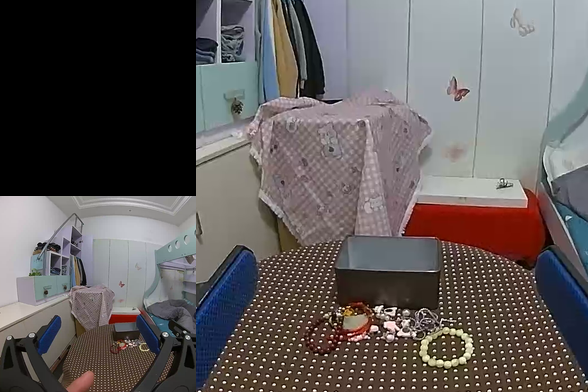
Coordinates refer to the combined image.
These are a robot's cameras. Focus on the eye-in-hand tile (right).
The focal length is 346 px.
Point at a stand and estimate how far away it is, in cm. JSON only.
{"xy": [340, 162], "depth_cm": 124.2}
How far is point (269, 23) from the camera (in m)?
1.360
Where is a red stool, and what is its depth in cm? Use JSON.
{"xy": [474, 218], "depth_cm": 160.8}
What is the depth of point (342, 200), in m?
1.260
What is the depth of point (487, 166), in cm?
189.2
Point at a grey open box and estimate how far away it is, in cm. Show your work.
Pixel: (389, 272)
Opposite edges: (334, 270), (440, 274)
Size in pixels = sqrt((440 - 334)**2 + (274 - 270)**2) = 106 px
True size ~ 13.9 cm
Distance from the camera = focal length * true size / size in pixels = 346 * 13.9 / 106 = 45.4 cm
